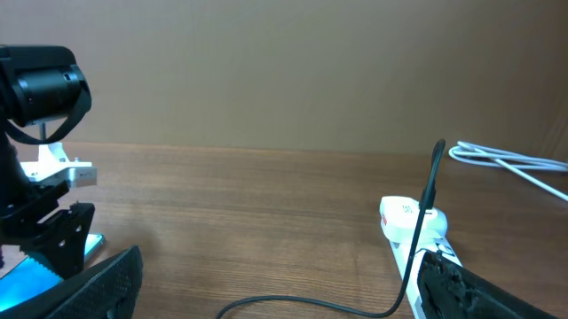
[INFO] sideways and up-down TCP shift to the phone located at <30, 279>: left: 270 mm; down: 174 mm
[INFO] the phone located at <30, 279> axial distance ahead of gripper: 151 mm
